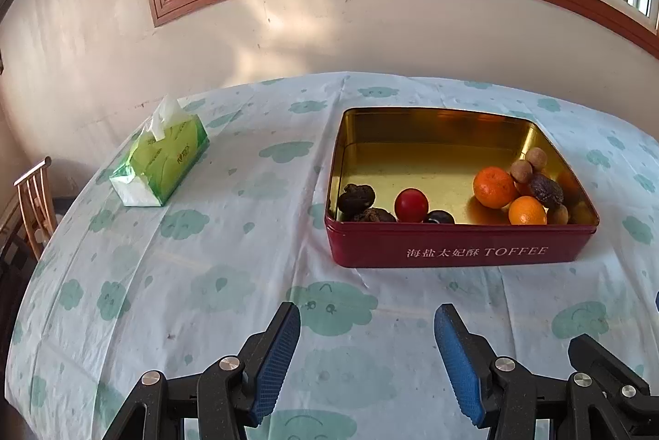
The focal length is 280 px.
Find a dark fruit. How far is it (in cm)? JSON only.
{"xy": [355, 199], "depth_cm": 23.4}
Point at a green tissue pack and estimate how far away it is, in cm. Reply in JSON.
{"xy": [171, 143], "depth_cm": 28.3}
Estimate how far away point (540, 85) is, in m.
0.538
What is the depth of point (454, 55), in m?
0.534
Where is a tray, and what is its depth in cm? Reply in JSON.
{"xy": [391, 149], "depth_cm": 32.3}
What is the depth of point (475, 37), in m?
0.489
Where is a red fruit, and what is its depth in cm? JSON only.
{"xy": [411, 203], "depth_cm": 23.2}
